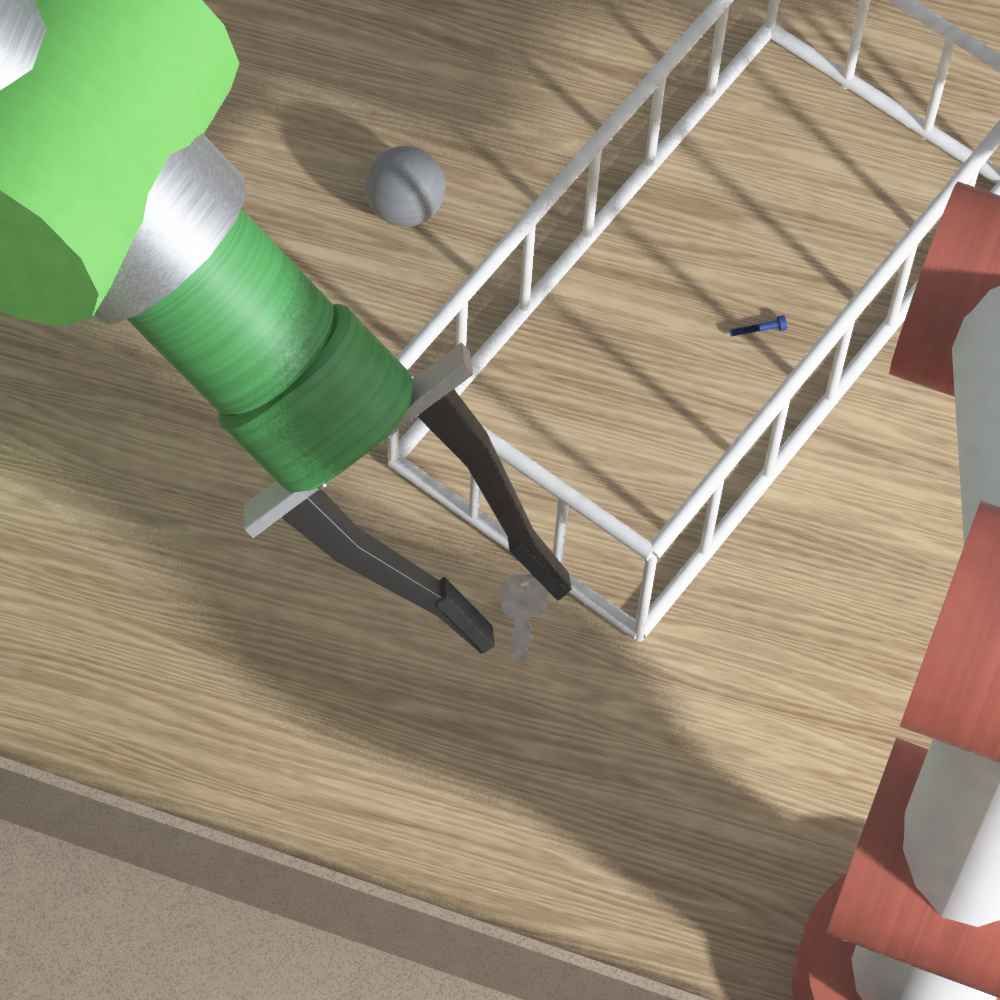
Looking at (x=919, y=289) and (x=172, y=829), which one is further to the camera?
(x=172, y=829)

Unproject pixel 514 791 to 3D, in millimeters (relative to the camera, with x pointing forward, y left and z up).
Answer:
(1598, -7, -134)

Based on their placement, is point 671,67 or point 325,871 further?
point 671,67

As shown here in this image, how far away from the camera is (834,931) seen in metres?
1.41

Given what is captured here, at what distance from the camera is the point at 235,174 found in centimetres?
135.6

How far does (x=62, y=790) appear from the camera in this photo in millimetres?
1514

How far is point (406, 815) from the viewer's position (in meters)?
1.59

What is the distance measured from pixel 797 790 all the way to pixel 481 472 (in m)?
0.28

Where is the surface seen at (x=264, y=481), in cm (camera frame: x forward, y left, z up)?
(166.2, 11.3, 0.9)

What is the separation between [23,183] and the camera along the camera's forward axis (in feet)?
4.17

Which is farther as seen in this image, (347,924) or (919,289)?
(347,924)

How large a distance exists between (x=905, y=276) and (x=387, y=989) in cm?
41.8

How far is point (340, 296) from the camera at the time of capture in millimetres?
1707

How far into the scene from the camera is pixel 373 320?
170.1cm

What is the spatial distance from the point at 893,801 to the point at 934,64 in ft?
1.71

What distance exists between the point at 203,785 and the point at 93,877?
66mm

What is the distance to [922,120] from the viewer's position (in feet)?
5.74
